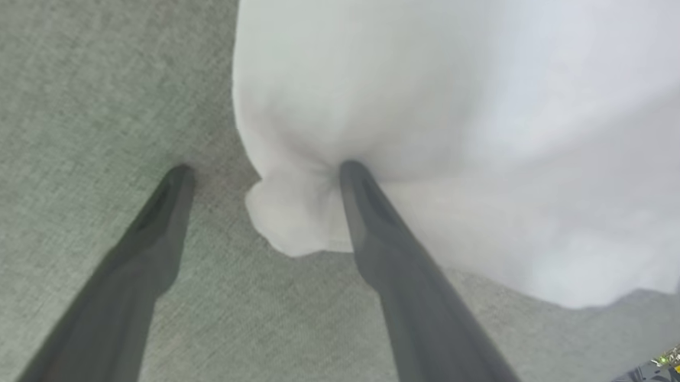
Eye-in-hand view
the surface at (395,173) depth from viewpoint = 10 cm
the surface at (46,182) camera range = 9 cm
the surface at (26,174) observed depth = 9 cm
the surface at (17,310) or the surface at (564,38) farther away = the surface at (17,310)
